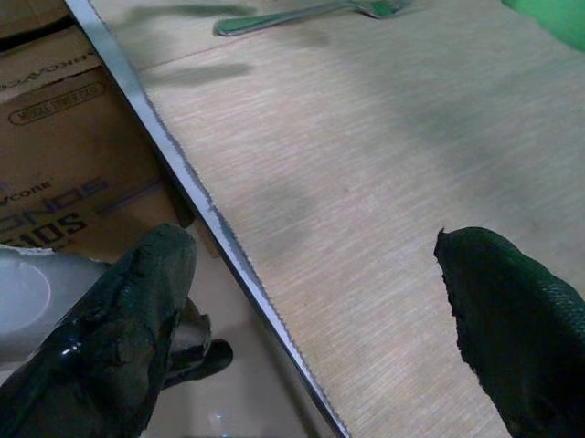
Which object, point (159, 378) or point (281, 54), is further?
point (281, 54)

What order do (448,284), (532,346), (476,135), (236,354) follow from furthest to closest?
(236,354) > (476,135) > (448,284) > (532,346)

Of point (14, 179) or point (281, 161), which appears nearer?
point (281, 161)

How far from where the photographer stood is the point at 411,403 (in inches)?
6.89

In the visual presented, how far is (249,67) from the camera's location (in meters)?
0.281

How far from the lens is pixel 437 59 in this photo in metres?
0.305

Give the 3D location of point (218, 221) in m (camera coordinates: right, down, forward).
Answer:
(-0.043, 0.004, 0.214)

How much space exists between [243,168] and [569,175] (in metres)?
0.221

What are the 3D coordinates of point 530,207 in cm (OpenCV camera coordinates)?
(15.2, -0.4, 23.7)

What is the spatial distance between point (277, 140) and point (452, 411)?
0.181m

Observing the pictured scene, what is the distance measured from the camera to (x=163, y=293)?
7.9 centimetres

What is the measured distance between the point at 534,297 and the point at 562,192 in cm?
22.8

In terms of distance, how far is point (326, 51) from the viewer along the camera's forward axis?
0.975 feet

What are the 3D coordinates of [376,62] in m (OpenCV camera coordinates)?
(0.066, -0.122, 0.296)

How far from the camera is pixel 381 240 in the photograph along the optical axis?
215 millimetres

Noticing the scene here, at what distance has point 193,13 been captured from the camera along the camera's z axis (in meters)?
0.311

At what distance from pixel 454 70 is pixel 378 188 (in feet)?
0.467

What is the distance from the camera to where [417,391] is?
0.178 m

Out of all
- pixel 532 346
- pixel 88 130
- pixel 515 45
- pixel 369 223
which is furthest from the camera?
pixel 88 130

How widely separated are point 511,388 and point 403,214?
161 millimetres

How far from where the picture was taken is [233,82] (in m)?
0.271

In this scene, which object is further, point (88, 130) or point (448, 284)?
point (88, 130)

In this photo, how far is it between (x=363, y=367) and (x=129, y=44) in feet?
0.929
